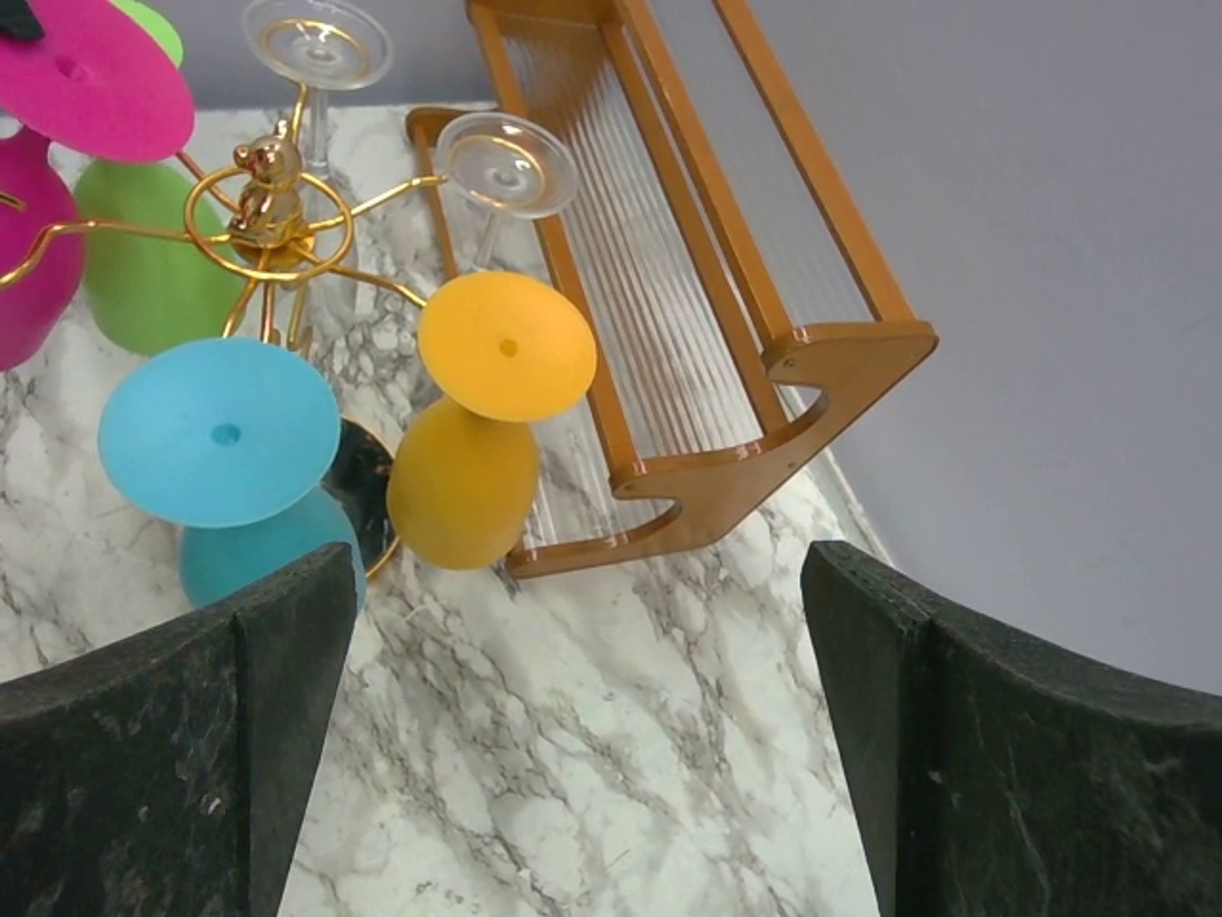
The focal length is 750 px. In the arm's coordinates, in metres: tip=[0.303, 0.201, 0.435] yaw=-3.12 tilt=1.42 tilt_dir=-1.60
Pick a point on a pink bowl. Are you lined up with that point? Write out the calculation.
Pink bowl: at (35, 300)
Spot straight below the gripper: (391, 799)
Error right in the image ≈ -0.184 m
Error up in the image ≈ 0.151 m
Image right, in the arm's axes = (cos(yaw), sin(yaw)) = (cos(-3.12), sin(-3.12)) = (-1.000, -0.022)
Image up, in the arm's axes = (-sin(yaw), cos(yaw)) = (0.022, -1.000)
Move = error right * image right + error up * image up = -0.184 * (-1.000, -0.022) + 0.151 * (0.022, -1.000) = (0.187, -0.147) m
Target = tip + move = (0.303, 0.201) + (0.187, -0.147) = (0.490, 0.054) m
Distance to move = sqrt(0.187^2 + (-0.147)^2) = 0.238 m
Lined up (within 0.02 m)? 0.238 >= 0.02, so no
